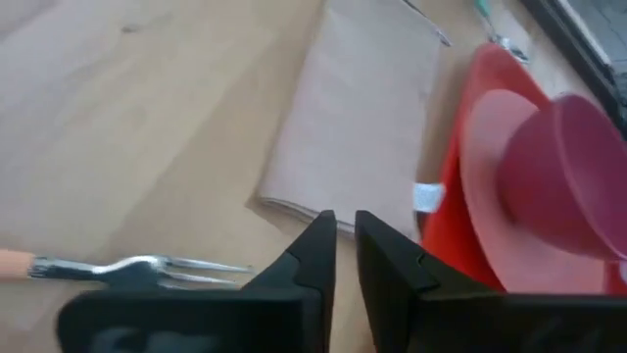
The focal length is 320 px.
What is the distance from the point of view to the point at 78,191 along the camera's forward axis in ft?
0.484

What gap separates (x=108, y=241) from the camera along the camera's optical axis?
0.148 meters

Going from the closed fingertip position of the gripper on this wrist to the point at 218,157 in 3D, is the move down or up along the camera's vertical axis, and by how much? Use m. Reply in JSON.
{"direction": "up", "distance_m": 0.029}

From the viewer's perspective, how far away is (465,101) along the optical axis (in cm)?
30.3

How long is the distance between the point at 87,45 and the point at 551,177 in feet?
1.052

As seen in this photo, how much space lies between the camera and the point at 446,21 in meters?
0.369

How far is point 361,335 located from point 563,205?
0.181m

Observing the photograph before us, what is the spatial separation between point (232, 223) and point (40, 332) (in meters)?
0.091

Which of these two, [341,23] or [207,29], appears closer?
[207,29]

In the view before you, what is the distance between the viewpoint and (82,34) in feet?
0.545

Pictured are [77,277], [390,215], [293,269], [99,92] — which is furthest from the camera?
[390,215]

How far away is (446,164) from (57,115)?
10.30 inches

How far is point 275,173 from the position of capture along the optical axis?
0.634 feet

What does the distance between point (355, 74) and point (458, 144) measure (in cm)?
11.2

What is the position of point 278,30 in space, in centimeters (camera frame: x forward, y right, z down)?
(23.6, -2.5, -10.7)

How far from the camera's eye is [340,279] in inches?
8.15

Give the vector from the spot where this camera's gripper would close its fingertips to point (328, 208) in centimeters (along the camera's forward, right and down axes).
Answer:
(9.2, 0.0, 0.2)

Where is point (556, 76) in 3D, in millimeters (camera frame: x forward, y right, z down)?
(505, 392, -157)

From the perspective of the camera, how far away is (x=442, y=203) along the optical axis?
0.822 ft

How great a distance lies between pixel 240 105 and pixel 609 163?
14.18 inches

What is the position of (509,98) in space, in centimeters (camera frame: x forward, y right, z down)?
(35.4, 22.1, -8.6)

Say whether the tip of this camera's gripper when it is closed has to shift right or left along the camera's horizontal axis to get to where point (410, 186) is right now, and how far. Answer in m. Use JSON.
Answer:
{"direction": "right", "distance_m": 0.067}

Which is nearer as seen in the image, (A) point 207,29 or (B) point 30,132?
(B) point 30,132

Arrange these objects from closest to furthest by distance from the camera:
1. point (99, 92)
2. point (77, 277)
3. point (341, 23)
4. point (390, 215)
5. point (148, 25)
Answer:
point (77, 277)
point (99, 92)
point (148, 25)
point (390, 215)
point (341, 23)

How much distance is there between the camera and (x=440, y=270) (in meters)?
0.066

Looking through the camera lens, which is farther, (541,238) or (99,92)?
(541,238)

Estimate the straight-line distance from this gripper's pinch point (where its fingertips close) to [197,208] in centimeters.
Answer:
9.7
